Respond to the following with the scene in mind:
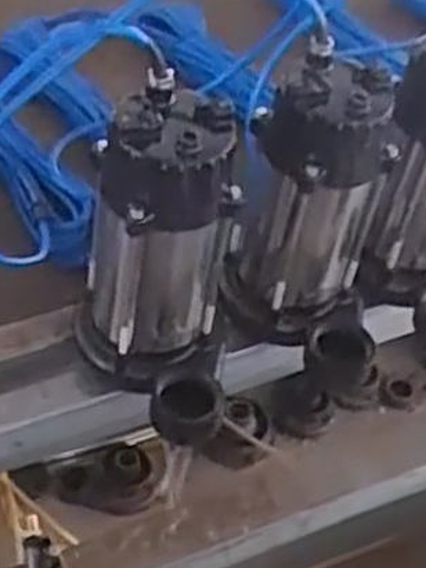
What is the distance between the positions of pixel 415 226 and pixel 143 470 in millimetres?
900

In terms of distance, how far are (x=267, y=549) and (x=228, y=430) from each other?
2.778ft

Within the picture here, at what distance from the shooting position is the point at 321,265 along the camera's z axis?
841mm

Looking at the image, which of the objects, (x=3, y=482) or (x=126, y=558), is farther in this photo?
(x=3, y=482)

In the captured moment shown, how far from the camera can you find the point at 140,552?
2.306 ft

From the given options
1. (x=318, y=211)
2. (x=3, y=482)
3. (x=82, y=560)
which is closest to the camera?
(x=82, y=560)

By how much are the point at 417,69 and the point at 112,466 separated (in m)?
1.02

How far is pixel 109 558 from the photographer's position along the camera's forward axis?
0.70 meters

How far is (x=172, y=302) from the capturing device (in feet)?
2.47

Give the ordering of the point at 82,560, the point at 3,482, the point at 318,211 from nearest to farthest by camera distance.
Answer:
the point at 82,560 < the point at 318,211 < the point at 3,482

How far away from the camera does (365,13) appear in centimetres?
123.9

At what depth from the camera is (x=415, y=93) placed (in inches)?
30.78

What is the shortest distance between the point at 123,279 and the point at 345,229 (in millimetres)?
205

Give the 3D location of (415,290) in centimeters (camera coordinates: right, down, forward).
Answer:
(17.8, 0.5, 89.1)

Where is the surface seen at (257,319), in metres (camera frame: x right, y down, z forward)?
(0.040, 0.031, 0.896)

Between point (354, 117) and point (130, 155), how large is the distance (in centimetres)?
16.4

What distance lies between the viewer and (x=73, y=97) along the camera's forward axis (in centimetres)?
95.5

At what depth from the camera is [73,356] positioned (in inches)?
32.52

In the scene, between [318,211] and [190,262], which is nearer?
[190,262]

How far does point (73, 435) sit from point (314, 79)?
33.5cm

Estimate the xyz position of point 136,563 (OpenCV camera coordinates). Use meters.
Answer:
(-0.054, 0.194, 0.701)

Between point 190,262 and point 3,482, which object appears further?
point 3,482

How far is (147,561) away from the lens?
0.70 meters
